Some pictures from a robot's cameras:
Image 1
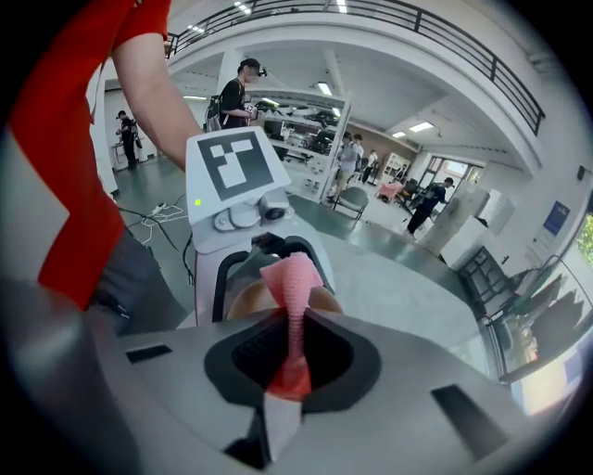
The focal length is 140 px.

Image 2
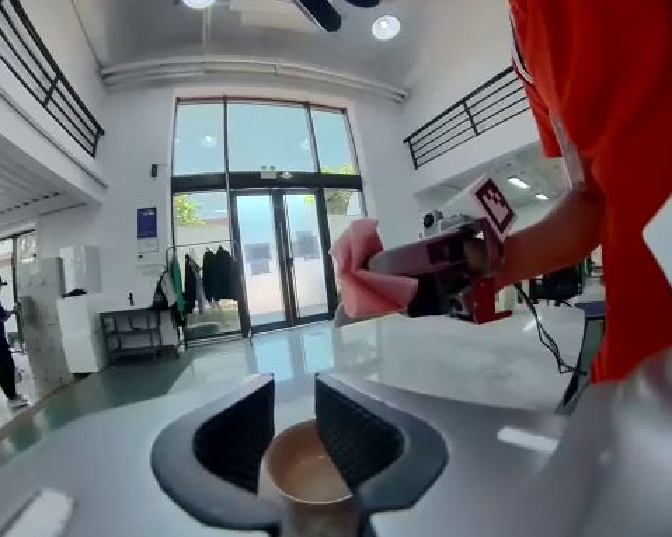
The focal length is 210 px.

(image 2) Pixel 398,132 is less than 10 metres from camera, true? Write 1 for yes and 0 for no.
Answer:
1
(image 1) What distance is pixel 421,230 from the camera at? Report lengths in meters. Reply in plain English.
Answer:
Pixel 421,230 sits about 3.62 metres away.
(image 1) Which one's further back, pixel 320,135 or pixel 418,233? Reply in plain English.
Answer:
Pixel 418,233 is further away.
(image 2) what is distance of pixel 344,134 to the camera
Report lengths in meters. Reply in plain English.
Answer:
About 4.47 metres from the camera.
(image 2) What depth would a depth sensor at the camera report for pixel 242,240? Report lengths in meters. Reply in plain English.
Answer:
It's roughly 3.28 metres from the lens.
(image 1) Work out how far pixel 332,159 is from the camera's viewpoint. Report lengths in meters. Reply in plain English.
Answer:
Roughly 2.00 metres.
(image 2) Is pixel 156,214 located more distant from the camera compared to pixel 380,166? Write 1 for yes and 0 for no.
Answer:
0
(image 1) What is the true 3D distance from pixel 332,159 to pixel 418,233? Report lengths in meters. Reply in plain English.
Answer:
My estimate is 3.56 metres.
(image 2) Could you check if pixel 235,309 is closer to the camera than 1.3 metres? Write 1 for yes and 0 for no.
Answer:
0
